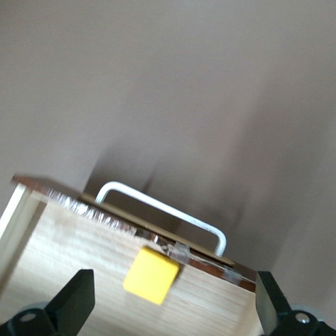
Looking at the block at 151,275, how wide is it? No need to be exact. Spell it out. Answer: Fifty-two millimetres
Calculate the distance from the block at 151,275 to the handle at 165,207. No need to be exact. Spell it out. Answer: Eighty-two millimetres
